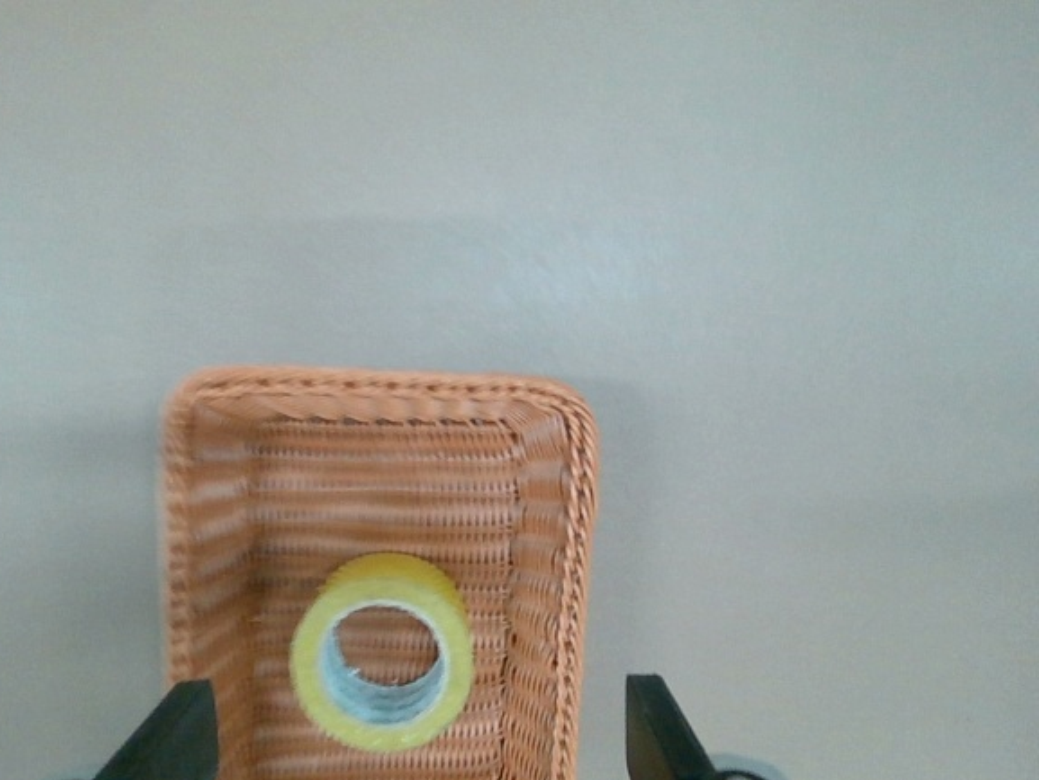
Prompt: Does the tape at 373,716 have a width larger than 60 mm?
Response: Yes

